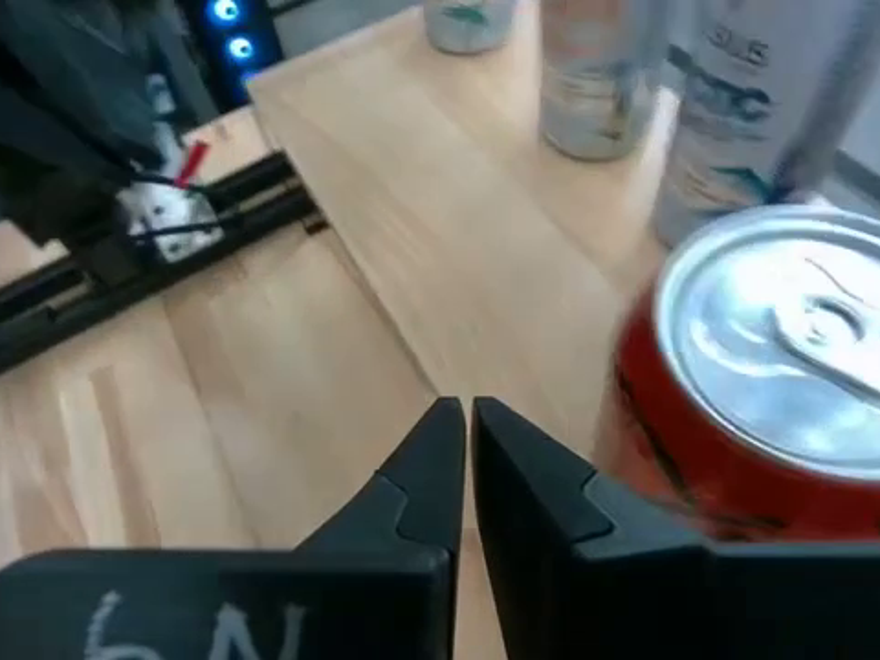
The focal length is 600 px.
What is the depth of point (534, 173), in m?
0.303
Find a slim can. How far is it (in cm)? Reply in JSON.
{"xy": [604, 35], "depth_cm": 24.2}
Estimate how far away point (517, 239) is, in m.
0.281
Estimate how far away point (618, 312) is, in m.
0.250
